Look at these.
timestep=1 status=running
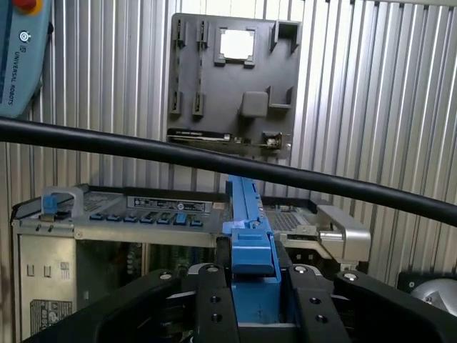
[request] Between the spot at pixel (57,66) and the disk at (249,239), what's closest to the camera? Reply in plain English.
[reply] It's the disk at (249,239).
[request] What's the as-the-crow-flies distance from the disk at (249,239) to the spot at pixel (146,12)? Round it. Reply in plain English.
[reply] About 46 centimeters apart.
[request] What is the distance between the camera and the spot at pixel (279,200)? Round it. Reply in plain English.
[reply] It's 47 centimeters away.
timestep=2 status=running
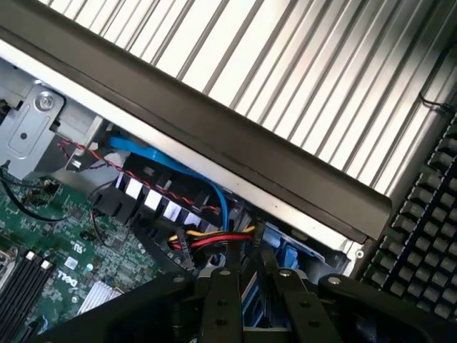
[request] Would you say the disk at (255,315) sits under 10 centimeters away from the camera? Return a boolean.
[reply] False
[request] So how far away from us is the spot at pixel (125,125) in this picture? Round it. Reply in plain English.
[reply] Close to 19 centimeters.
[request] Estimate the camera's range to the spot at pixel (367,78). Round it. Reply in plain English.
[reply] Maybe 36 centimeters.
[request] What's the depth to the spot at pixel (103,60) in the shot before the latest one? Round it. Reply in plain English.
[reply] Close to 46 centimeters.
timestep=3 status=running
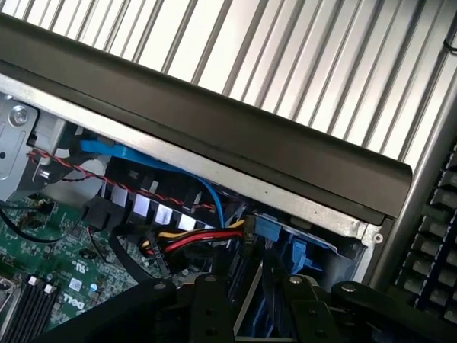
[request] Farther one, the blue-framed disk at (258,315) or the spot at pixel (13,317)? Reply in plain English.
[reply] The spot at pixel (13,317) lies farther out.
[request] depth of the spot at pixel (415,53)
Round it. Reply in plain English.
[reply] I'd say 33 centimeters.
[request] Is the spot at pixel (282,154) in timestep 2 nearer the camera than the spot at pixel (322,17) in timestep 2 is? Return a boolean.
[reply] True
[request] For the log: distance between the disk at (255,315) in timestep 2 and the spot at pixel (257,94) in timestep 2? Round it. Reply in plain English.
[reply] I get 26 centimeters.
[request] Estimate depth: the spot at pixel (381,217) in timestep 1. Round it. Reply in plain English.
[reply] Estimated at 50 centimeters.
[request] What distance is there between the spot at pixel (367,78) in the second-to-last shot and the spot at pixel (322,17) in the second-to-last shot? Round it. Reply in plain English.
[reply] About 10 centimeters apart.
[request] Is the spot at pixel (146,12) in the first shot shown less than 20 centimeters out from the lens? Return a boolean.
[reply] False
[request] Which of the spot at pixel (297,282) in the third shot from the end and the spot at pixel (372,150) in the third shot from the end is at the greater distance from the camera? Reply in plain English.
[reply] The spot at pixel (372,150) in the third shot from the end, by depth.
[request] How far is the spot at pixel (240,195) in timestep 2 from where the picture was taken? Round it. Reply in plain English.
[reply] 18 centimeters, roughly.
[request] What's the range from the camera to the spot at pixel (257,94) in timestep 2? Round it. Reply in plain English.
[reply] 36 centimeters, roughly.
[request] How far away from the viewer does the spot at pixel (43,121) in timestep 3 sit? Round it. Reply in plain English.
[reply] Maybe 26 centimeters.
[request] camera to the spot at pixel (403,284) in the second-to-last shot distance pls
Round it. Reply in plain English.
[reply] It's roughly 31 centimeters from the lens.
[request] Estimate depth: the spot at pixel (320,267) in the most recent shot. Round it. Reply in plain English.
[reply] 20 centimeters, roughly.
